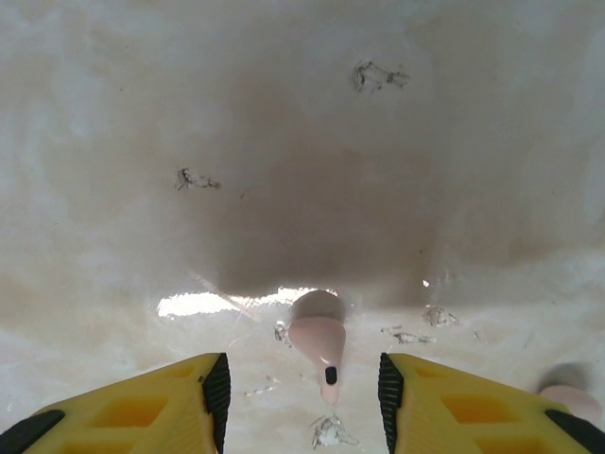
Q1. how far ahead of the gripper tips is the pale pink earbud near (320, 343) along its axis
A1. 15 millimeters

